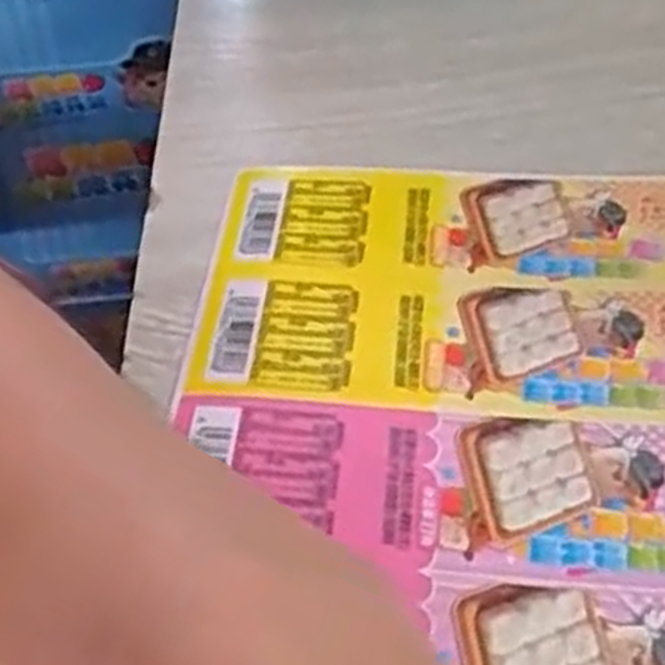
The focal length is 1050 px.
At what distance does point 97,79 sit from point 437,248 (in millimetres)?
295

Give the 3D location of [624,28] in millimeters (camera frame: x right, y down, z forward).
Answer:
(96, -101, 344)

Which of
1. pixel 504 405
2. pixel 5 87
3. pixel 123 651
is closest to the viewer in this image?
pixel 123 651

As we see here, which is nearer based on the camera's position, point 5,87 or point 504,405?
point 504,405

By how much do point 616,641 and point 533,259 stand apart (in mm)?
101

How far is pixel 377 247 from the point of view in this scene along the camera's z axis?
0.282m

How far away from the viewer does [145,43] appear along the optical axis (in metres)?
0.502

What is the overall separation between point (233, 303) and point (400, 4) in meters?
0.149

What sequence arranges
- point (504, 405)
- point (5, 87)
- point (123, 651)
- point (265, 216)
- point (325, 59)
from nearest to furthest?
point (123, 651) < point (504, 405) < point (265, 216) < point (325, 59) < point (5, 87)

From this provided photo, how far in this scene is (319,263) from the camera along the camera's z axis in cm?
28.1

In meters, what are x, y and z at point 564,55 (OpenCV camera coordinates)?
(0.075, -0.090, 0.338)

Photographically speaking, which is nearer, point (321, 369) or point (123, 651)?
point (123, 651)

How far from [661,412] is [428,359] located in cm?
5.3

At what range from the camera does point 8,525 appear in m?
0.162

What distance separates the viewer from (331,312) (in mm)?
268

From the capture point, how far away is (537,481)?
236 millimetres

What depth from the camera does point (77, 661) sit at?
0.457ft

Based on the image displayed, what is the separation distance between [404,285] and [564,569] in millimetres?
84

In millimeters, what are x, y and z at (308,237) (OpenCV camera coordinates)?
(-7, -26, 287)

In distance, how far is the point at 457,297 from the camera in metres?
0.271

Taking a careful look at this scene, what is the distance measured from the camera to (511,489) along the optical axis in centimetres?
23.4

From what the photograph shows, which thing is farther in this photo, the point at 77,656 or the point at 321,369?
the point at 321,369

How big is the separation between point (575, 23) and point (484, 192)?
0.094m
